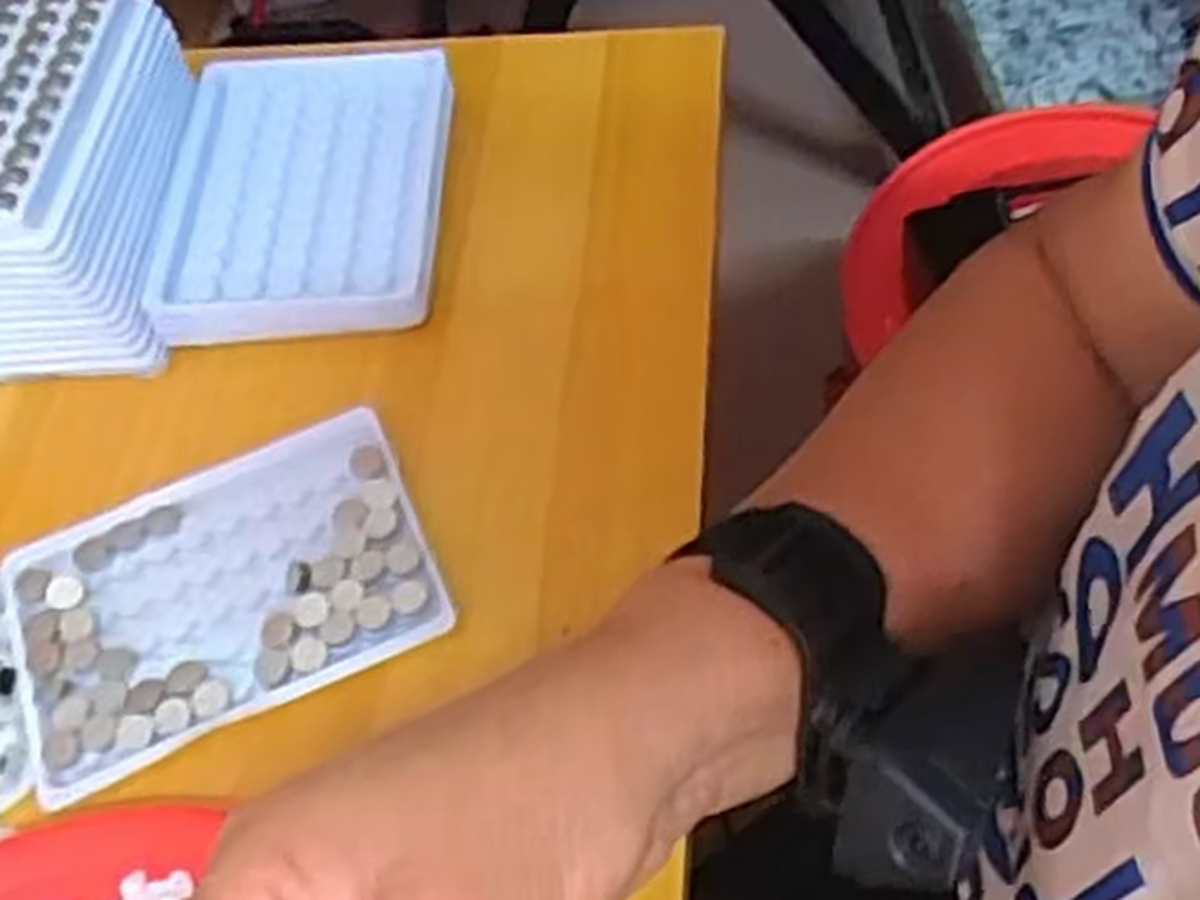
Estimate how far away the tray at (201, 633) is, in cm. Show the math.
Edge pixels: (18, 701), (424, 527)
Physical span ≈ 14.1 cm
Apparent span = √((424 − 18)² + (701 − 527)²) = 442 px
Focal length ≈ 1330 px
Distance from the camera = focal length × physical span ÷ apparent span = 1330 × 14.1 ÷ 442 = 42.4 cm
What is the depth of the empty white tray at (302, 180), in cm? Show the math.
Edge pixels: (165, 203), (442, 203)
Physical span ≈ 10.6 cm
Apparent span = 442 − 165 = 277 px
Distance from the camera = focal length × physical span ÷ apparent span = 1330 × 10.6 ÷ 277 = 50.9 cm
